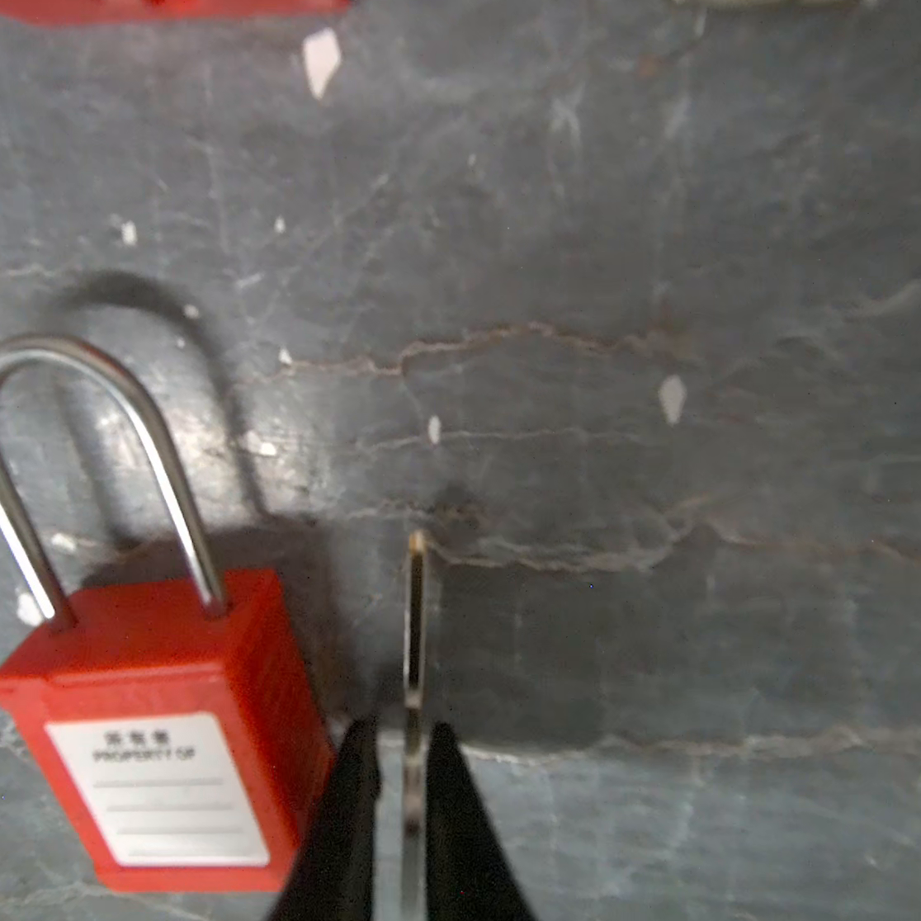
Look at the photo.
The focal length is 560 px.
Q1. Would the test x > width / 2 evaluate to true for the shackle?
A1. no

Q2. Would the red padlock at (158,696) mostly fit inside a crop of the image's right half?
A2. no

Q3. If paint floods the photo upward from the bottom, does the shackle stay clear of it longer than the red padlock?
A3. yes

